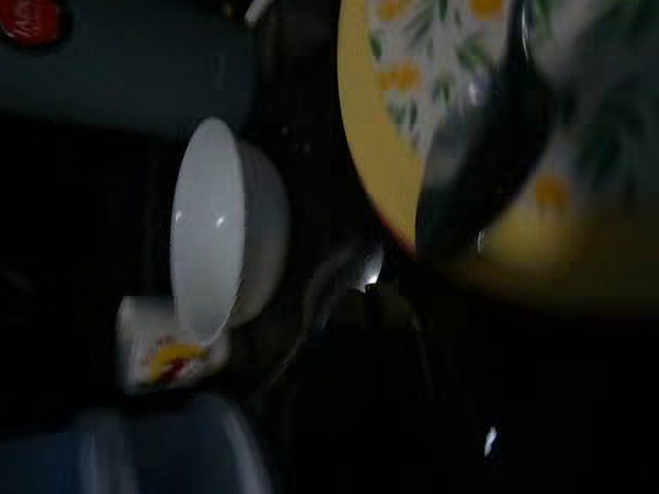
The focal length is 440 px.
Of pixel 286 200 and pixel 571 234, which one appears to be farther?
pixel 286 200

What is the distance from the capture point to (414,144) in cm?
17.4

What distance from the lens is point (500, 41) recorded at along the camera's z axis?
140 mm

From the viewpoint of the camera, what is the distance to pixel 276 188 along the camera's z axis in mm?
278

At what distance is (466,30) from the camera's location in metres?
0.155

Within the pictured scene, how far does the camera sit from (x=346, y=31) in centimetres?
20.9

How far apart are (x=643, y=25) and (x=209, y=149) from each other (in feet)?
0.955

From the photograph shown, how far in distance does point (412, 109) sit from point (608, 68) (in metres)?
0.077

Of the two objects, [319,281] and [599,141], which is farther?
[319,281]

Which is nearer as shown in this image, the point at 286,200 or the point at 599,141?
the point at 599,141

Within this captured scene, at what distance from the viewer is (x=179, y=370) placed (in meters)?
0.374

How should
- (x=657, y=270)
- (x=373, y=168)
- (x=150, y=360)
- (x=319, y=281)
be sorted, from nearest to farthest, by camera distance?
1. (x=657, y=270)
2. (x=373, y=168)
3. (x=319, y=281)
4. (x=150, y=360)

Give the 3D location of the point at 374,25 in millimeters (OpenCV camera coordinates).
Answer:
(21, -102, 198)

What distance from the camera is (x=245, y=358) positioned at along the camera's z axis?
1.181ft

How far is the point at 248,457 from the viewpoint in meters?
0.300

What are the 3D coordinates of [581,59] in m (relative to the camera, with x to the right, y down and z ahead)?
(0.069, -0.051, 0.117)

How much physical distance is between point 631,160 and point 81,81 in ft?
1.105

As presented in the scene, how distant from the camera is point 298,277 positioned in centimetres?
28.9

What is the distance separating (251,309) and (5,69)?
0.224 metres

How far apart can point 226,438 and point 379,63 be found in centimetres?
27.0

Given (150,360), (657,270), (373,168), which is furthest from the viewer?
(150,360)

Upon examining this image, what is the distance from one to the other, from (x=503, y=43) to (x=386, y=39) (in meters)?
0.067

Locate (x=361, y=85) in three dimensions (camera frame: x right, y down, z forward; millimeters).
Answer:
(15, -75, 201)
